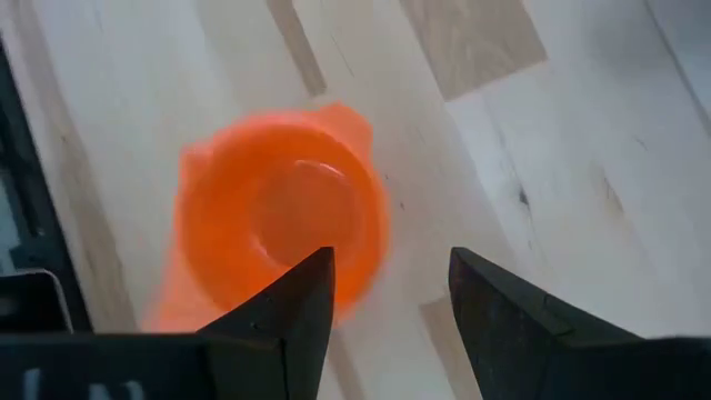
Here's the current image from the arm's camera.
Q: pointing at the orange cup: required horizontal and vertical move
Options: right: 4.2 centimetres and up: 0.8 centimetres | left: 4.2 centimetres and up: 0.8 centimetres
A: left: 4.2 centimetres and up: 0.8 centimetres
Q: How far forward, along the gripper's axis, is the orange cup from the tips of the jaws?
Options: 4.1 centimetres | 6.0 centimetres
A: 4.1 centimetres
